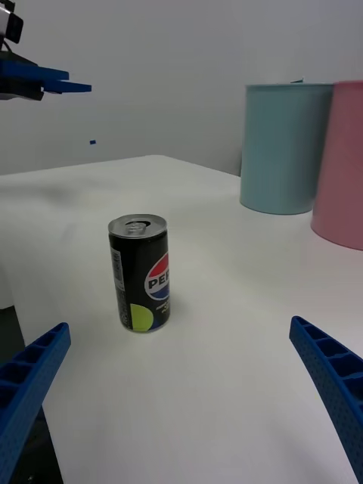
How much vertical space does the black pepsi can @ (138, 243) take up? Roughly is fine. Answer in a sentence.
It stands 101mm high.
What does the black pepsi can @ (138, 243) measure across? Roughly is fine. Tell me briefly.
About 50mm.
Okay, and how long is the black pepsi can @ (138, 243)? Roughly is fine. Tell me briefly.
Around 111mm long.
